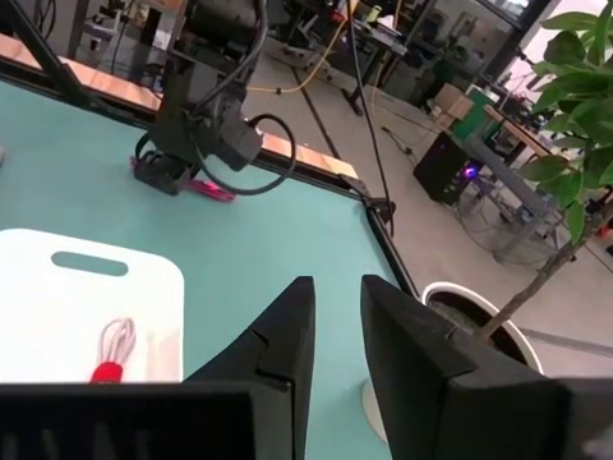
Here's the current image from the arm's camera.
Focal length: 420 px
range to the point at 277,111	3.1 metres
nearest to cam (the point at 602,249|the point at 227,354)	the point at 227,354
measured depth of the point at 561,233	3.4 metres
direct distance the point at 287,81–the point at 227,354	3.9 metres
the point at 414,138 depth from viewpoint	4.2 metres
the point at 287,81 depth value	3.7 metres
depth at the point at 272,46	4.0 metres
